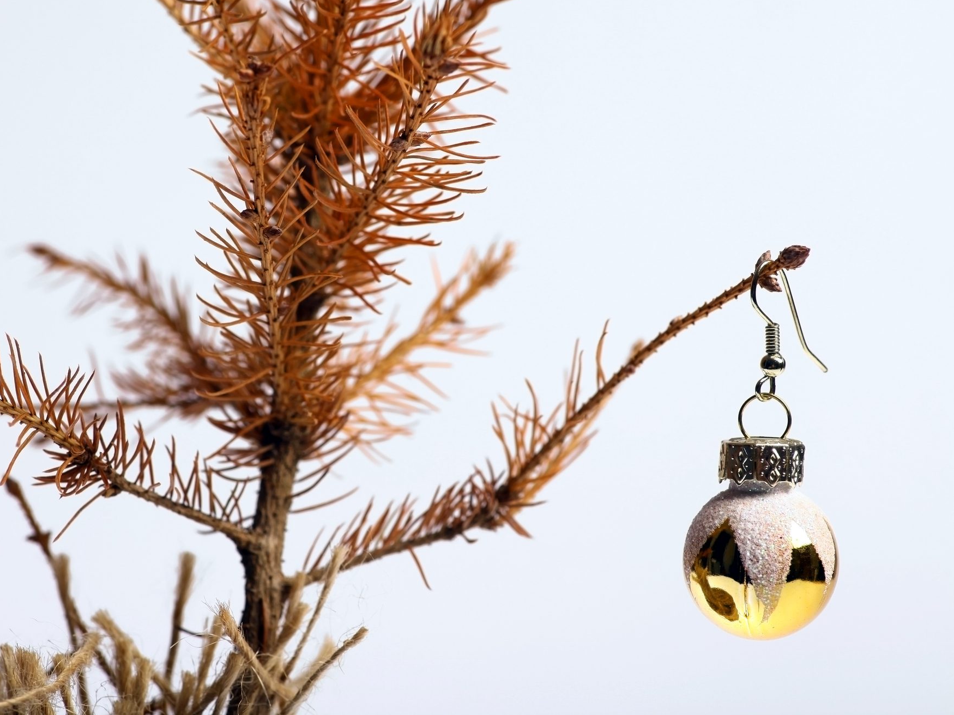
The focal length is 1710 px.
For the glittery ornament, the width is 0.02 m.
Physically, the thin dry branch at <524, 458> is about 0.09 m in length.
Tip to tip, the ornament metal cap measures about 0.01 m.
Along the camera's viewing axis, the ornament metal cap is 0.22 m out.
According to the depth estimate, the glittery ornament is 0.21 m from the camera.
